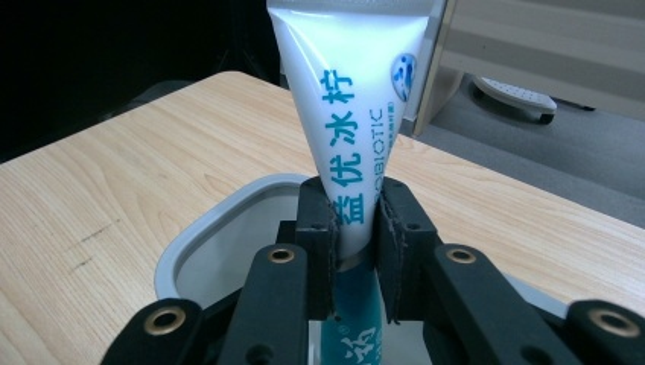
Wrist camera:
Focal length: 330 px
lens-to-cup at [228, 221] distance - 0.135m
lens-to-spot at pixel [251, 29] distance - 1.303m
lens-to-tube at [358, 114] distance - 0.082m
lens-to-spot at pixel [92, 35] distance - 1.130m
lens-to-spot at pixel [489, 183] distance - 0.323m
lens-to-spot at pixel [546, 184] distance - 1.238m
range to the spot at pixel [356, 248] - 0.091m
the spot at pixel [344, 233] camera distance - 0.091m
